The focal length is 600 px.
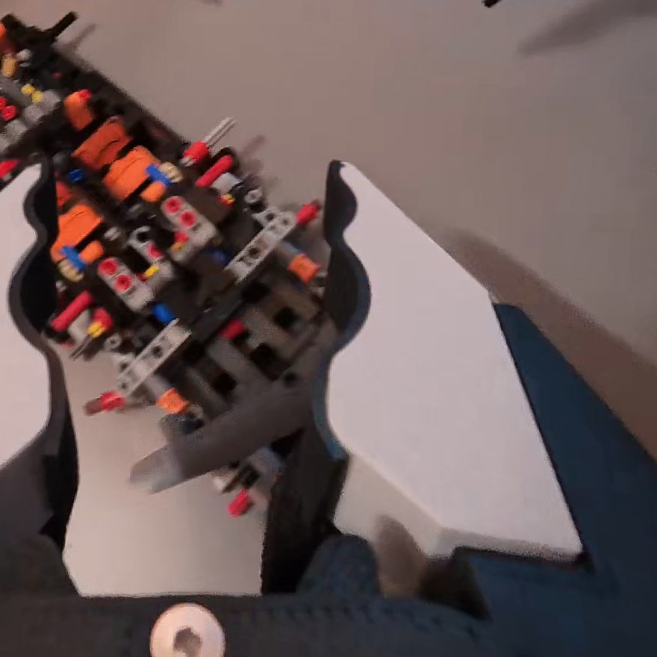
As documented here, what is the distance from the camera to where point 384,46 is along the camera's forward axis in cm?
26.1

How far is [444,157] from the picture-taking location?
24.8cm

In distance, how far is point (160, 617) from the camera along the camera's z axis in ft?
0.178

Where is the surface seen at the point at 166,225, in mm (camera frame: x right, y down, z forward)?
(-62, -40, 215)

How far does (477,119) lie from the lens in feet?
0.826

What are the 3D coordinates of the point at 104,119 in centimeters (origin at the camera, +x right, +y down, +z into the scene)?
(-9.3, -8.8, 22.5)

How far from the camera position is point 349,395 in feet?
0.265

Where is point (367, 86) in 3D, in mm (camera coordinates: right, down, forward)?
(16, -107, 256)

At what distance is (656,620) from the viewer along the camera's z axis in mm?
68

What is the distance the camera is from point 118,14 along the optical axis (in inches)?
10.59

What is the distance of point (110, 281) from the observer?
0.659 ft

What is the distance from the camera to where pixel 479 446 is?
3.09 inches
